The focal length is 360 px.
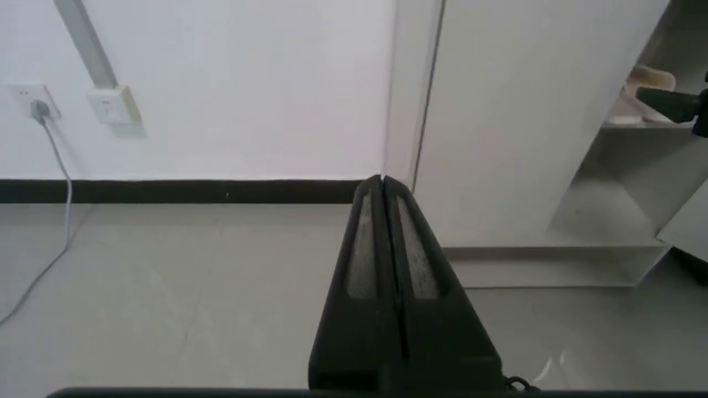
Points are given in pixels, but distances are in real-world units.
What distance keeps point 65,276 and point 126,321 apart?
17.2cm

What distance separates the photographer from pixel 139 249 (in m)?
0.704

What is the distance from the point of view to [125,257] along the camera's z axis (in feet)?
2.268

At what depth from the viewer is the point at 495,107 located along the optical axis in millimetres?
411

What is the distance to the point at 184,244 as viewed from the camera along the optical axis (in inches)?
28.12

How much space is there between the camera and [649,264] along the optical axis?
611 millimetres

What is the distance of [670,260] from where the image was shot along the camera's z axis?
0.718 meters

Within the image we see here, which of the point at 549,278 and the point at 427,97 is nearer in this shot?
the point at 427,97

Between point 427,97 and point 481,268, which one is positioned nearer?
point 427,97

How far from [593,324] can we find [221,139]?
0.762m

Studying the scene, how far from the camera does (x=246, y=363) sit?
1.825 feet

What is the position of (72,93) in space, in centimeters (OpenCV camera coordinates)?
(-49.6, -19.7, 63.4)

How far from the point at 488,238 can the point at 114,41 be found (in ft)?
2.239

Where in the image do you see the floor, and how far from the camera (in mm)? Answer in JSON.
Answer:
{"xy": [166, 300], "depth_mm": 631}

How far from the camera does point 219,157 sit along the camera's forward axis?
72.8 cm

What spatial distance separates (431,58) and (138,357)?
23.80 inches

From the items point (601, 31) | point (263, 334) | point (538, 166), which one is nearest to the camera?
point (601, 31)

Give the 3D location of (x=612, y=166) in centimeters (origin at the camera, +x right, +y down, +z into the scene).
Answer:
(50.2, -7.2, 67.9)
